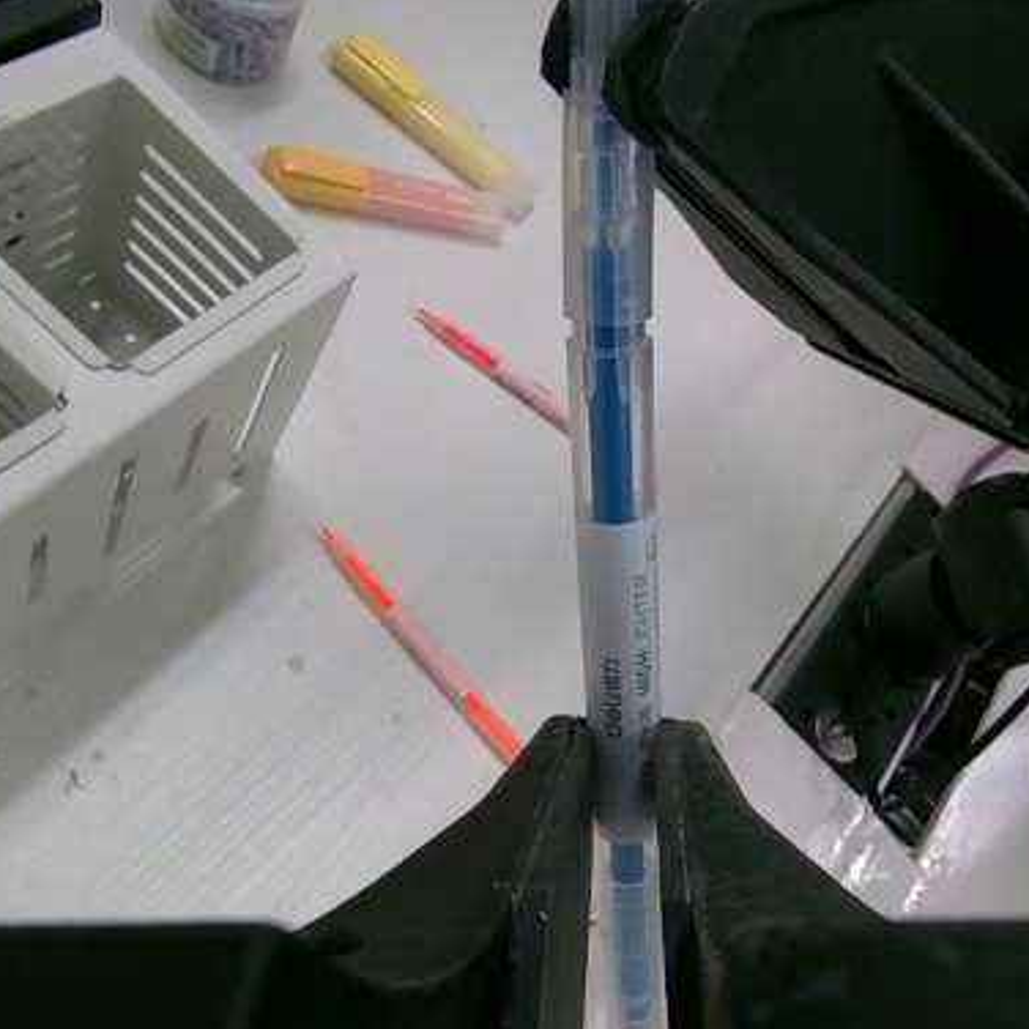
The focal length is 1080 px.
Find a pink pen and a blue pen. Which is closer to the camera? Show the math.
Pink pen: pixel (316, 179), depth ≈ 48.9 cm
Blue pen: pixel (606, 168), depth ≈ 11.2 cm
Depths: 11.2 < 48.9
Closer to the camera: blue pen
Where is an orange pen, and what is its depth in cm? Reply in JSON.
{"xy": [455, 685], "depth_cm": 45.7}
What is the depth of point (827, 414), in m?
0.645
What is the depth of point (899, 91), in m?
0.125
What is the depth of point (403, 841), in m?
0.428
